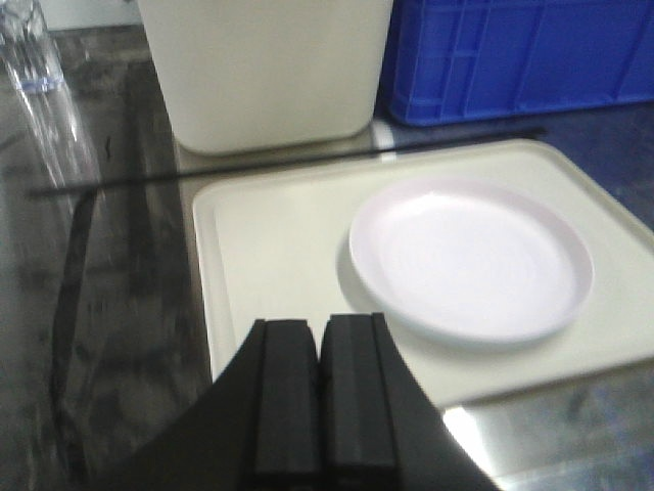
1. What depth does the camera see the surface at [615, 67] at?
Close to 595 mm.
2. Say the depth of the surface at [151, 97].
632 mm from the camera.
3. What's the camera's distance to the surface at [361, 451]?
75 mm.
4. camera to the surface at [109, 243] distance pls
That's 430 mm.
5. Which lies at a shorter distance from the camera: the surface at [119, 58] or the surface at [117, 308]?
The surface at [117, 308].
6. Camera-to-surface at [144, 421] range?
The surface at [144, 421] sits about 310 mm away.
